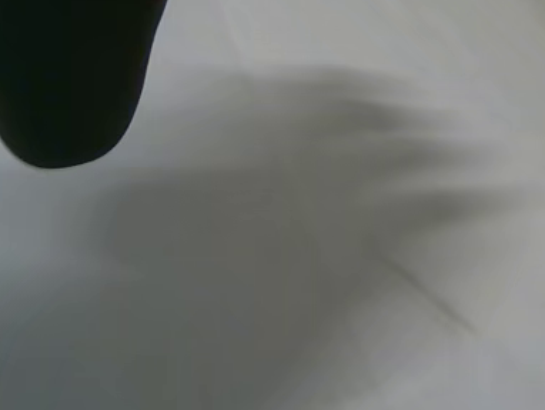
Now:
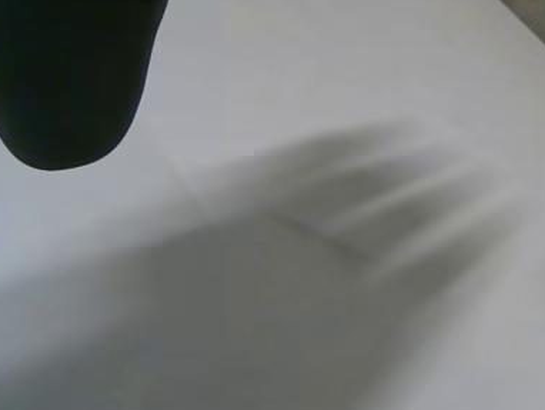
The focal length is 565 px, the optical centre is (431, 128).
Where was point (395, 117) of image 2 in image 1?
[508, 170]
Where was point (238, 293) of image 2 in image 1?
[337, 338]
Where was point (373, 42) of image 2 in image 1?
[493, 85]
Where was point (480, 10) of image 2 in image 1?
out of view
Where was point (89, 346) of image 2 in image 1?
[182, 370]
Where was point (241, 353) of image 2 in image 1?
out of view
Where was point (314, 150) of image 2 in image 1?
[427, 191]
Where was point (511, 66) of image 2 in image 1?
out of view
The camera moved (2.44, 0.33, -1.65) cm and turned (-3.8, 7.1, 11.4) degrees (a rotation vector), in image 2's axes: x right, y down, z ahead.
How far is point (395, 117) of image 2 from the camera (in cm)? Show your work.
Match in image 1: (508, 170)
Lens distortion: small
Corrected for the turn = (508, 170) rotated by (3.8, -7.1, -11.4) degrees = (441, 123)
Disparity in x = 441 - 395 = 46 px
Pixels from centre = 441 - 431 = 10 px
Depth = (focal length * move right - pixels from centre * move ahead) / disparity = (565 * 2.44 - 10 * (-1.65)) / 46 = (1378.6 - (-16.5)) / 46 = 1395.1 / 46 = 30.3 cm
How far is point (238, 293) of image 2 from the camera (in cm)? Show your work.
Match in image 1: (337, 338)
Lens distortion: small
Corrected for the turn = (337, 338) rotated by (3.8, -7.1, -11.4) degrees = (307, 322)
Disparity in x = 307 - 238 = 69 px
Pixels from centre = 307 - 431 = -124 px
Depth = (focal length * move right - pixels from centre * move ahead) / disparity = (565 * 2.44 - (-124) * (-1.65)) / 69 = (1378.6 - 204.6) / 69 = 1174 / 69 = 17.0 cm
